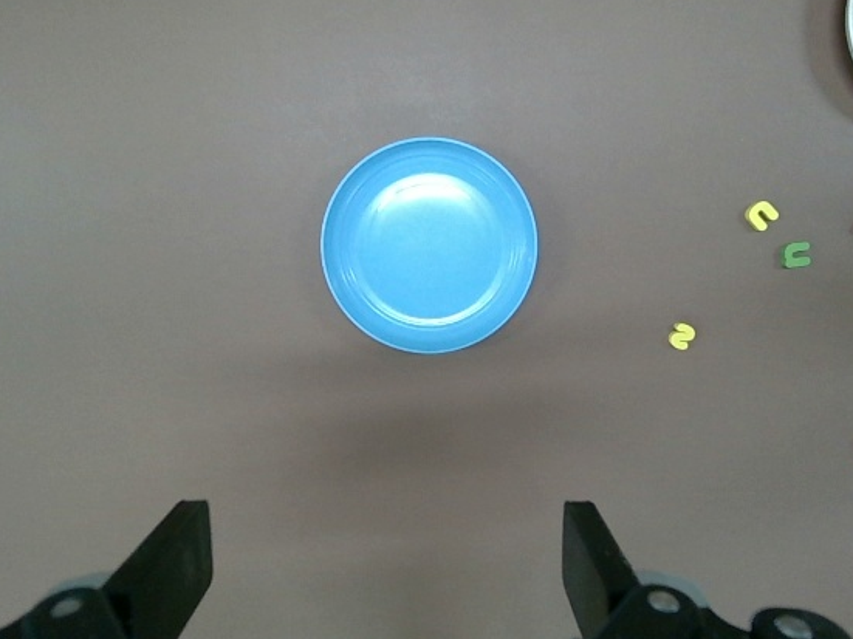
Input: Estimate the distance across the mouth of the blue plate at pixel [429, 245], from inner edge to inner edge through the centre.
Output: 0.18m.
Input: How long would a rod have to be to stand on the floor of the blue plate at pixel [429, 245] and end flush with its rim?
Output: 0.02m.
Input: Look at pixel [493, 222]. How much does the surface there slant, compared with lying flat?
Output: 9 degrees.
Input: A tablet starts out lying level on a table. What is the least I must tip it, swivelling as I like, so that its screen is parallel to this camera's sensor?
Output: 10 degrees.
